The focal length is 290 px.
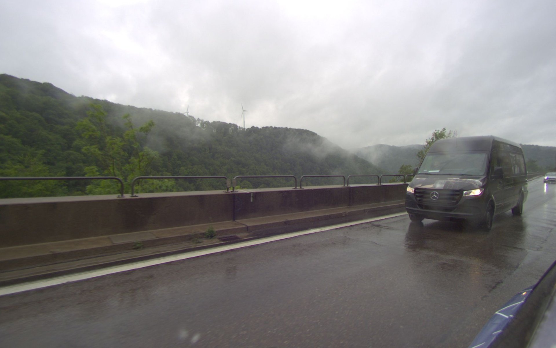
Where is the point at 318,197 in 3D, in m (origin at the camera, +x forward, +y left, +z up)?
(9.49, -1.47, -0.86)

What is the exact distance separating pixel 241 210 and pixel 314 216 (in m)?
2.22

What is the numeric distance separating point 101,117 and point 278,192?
7221 mm

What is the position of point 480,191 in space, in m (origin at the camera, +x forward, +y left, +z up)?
(7.26, -5.21, -0.51)

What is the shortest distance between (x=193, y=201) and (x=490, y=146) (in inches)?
319

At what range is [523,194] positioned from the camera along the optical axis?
9964 millimetres

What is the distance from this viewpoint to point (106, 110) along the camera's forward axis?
10544 mm

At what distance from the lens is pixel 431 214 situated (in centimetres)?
762

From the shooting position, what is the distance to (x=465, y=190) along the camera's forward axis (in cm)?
722

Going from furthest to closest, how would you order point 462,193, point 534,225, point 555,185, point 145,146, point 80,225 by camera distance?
1. point 555,185
2. point 145,146
3. point 534,225
4. point 462,193
5. point 80,225

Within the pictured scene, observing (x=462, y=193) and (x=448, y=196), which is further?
(x=448, y=196)

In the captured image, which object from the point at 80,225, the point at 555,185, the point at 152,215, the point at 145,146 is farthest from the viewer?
the point at 555,185

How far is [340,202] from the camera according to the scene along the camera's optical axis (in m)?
10.2

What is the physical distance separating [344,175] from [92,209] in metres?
7.99

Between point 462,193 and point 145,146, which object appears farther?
point 145,146

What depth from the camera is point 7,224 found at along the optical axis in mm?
4676

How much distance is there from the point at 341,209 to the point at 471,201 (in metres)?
3.70

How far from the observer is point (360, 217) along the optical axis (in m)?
9.61

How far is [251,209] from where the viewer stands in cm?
780

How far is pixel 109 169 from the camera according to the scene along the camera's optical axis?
10.8 m

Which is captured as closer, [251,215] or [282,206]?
[251,215]

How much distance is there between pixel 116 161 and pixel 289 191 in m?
6.86

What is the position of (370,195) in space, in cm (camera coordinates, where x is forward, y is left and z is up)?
(1149, -385, -95)
